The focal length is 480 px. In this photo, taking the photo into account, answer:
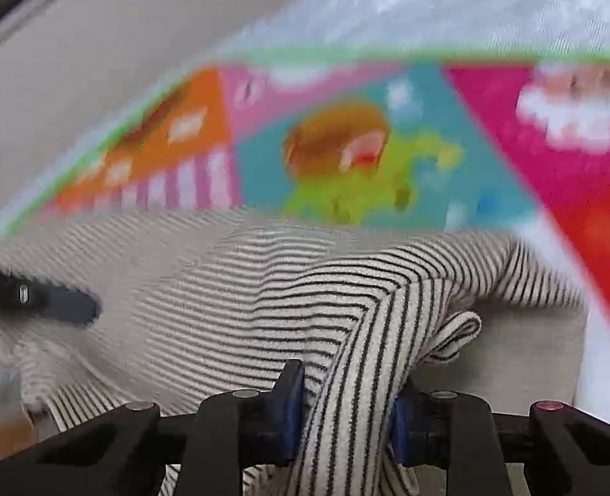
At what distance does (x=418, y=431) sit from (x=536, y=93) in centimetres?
32.9

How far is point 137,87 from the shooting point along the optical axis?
4.854ft

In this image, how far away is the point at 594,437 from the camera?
71 mm

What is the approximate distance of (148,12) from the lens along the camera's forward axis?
1.37 m

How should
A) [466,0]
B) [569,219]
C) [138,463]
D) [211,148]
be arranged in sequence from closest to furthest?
[138,463]
[569,219]
[211,148]
[466,0]

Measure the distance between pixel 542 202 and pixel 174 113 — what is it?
1.170 ft

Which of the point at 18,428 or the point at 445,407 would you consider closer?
the point at 445,407

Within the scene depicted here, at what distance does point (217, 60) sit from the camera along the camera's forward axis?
0.67 meters

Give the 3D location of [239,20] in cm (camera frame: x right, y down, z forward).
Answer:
(-22.6, -75.8, 149.0)

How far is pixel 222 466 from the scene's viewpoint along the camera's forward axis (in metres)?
0.07

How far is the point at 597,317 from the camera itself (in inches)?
8.24

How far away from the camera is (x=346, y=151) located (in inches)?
14.65

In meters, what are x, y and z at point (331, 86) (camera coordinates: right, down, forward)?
(0.022, -0.145, 0.420)

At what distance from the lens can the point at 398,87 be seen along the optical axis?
1.283 feet

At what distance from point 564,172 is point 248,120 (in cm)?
27.7

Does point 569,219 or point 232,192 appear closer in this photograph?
point 569,219

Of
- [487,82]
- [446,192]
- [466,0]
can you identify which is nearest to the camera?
[446,192]

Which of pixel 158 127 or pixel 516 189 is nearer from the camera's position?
pixel 516 189

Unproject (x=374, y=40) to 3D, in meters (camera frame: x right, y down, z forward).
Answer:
(0.075, -0.234, 0.508)

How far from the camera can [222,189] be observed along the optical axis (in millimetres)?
404

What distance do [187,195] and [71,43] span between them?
49.86 inches

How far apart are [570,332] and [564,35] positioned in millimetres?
357

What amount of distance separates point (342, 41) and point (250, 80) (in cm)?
15.0
